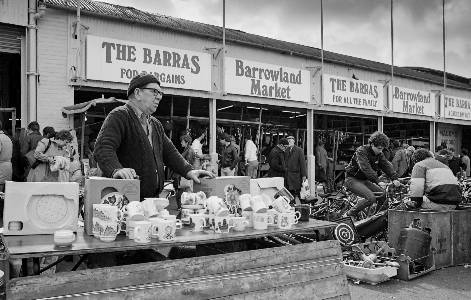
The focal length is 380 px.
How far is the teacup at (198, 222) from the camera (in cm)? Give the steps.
Edge pixels: (197, 213), (197, 231)
Physical size: about 11.5 cm
Size in pixels = 231 - 213 = 18 px
Depth = focal length * physical size / size in pixels = 380 * 11.5 / 18 = 242.8 cm
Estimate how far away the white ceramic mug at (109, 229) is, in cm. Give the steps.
Edge pixels: (99, 229), (120, 229)
Physical size: about 11.5 cm
Size in pixels = 120 - 99 = 21 px
Depth = focal length * physical size / size in pixels = 380 * 11.5 / 21 = 208.1 cm
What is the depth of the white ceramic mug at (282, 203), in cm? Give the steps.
Edge pixels: (276, 199), (286, 212)
Physical size: about 12.0 cm
Size in pixels = sqrt((286 - 276)^2 + (212 - 199)^2) = 16 px
Depth = focal length * physical size / size in pixels = 380 * 12.0 / 16 = 285.0 cm
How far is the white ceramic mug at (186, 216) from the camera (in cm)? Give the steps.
Edge pixels: (187, 208), (187, 223)
Physical size: about 10.0 cm
Size in pixels = 223 - 208 = 15 px
Depth = focal length * physical size / size in pixels = 380 * 10.0 / 15 = 253.3 cm
